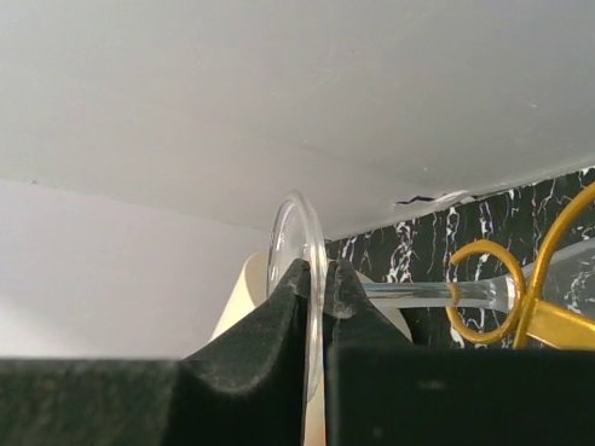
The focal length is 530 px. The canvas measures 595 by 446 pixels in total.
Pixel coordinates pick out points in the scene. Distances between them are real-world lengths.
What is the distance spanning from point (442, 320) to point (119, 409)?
27.04 inches

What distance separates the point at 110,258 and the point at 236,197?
23.9 centimetres

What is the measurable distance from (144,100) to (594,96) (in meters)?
0.436

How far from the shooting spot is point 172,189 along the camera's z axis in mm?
844

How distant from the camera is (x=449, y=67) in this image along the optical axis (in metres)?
0.414

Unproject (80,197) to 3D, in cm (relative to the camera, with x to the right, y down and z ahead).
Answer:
(-35.6, -4.3, 90.1)

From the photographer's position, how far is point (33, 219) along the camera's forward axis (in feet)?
2.843

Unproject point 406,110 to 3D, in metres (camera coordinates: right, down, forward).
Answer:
(0.107, -0.109, 0.500)

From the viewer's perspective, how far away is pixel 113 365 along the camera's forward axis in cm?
3.5

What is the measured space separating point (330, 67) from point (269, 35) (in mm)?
61

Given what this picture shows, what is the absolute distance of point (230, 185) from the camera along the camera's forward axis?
0.799 metres

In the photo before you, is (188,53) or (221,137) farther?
(221,137)

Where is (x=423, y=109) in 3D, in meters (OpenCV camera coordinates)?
(0.121, -0.109, 0.490)

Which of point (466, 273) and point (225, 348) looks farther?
point (466, 273)

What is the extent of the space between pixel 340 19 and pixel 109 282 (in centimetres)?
66.3

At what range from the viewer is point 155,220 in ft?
3.105

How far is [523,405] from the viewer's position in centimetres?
3.1

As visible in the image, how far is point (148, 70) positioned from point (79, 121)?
0.576ft

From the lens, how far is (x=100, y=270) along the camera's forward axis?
35.19 inches

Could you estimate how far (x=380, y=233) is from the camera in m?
0.856

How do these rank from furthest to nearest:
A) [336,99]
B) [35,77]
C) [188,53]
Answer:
[35,77]
[336,99]
[188,53]

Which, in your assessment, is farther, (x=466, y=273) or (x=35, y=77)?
(x=466, y=273)

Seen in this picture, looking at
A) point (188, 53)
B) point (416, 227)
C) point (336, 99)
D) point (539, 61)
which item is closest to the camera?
point (539, 61)
